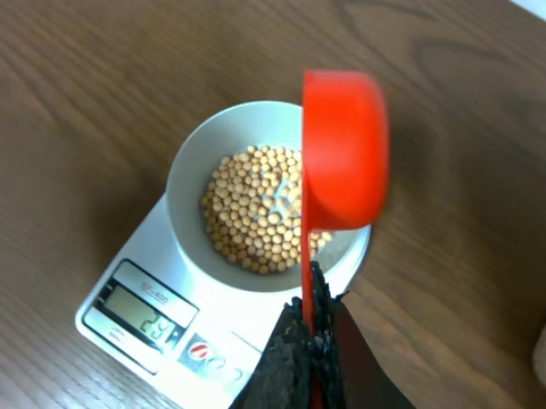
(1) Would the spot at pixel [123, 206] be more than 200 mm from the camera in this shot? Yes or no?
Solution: Yes
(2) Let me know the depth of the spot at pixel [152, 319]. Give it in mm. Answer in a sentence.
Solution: The camera is separated from the spot at pixel [152, 319] by 270 mm.
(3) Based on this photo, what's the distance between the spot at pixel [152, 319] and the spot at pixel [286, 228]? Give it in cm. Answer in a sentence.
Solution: The actual distance between the spot at pixel [152, 319] and the spot at pixel [286, 228] is close to 11.6 cm.
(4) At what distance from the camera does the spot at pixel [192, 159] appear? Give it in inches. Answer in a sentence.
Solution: The range from the camera to the spot at pixel [192, 159] is 9.4 in.
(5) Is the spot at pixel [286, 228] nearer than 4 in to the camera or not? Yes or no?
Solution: No
